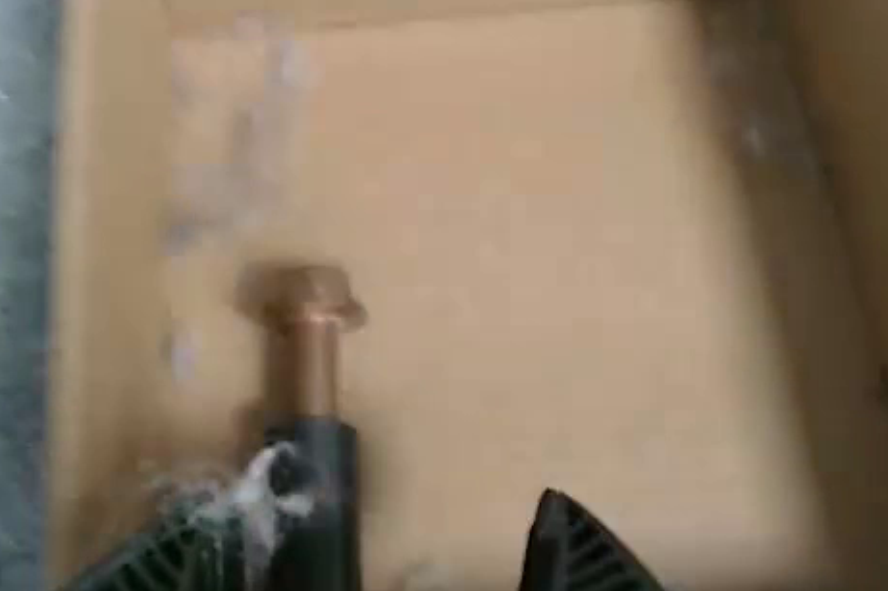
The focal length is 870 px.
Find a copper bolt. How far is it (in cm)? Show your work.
Position in the image: (314, 308)
Edge pixels: (314, 266), (314, 414)
Apparent span = 414 - 266 = 148 px
Real span ~ 3.2 cm
Depth = focal length * real span / apparent span = 870 * 3.2 / 148 = 18.8 cm
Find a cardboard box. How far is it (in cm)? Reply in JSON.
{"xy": [588, 128], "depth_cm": 20.8}
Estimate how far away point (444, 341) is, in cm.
18.9
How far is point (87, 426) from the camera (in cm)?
13.4
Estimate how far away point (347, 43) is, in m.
0.22
